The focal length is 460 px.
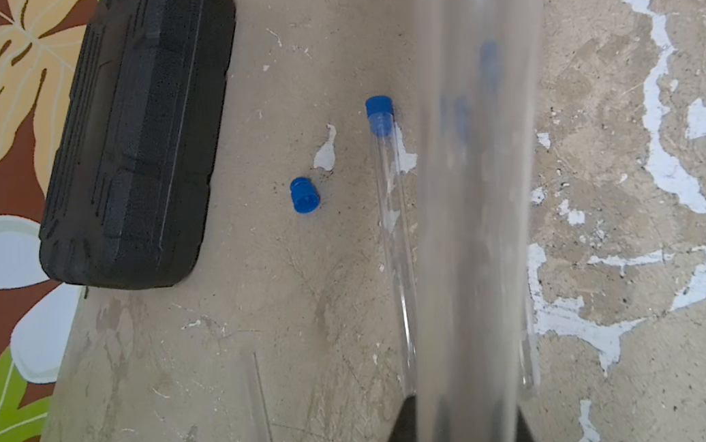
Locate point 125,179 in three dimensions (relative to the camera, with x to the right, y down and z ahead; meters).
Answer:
(-0.154, -0.030, 0.368)

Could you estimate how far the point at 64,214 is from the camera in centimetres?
42.4

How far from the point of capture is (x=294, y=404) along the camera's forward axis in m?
0.309

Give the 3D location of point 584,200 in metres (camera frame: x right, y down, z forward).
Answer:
(0.105, -0.008, 0.192)

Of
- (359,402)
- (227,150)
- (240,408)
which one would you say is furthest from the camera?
(227,150)

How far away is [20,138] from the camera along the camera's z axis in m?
0.518

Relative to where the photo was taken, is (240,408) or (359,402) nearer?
(359,402)

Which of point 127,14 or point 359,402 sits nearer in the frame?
point 359,402

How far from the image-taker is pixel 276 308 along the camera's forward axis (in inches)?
13.17

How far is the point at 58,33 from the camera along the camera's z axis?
0.519m

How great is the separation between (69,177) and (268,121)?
172 mm

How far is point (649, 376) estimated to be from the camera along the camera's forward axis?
168mm

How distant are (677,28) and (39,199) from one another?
57.6 cm

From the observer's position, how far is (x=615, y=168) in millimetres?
183

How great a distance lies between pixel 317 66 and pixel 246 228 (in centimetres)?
12.4

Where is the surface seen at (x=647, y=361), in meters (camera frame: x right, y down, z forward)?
(0.117, 0.053, 0.169)

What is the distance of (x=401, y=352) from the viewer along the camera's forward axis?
10.10 inches

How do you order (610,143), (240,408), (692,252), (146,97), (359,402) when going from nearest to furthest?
(692,252) < (610,143) < (359,402) < (240,408) < (146,97)

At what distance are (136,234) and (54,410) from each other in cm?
27.4

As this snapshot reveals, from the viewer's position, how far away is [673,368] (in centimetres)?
16.2

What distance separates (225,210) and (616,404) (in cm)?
30.8

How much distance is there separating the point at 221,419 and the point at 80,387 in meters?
0.227

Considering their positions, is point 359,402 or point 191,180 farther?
point 191,180
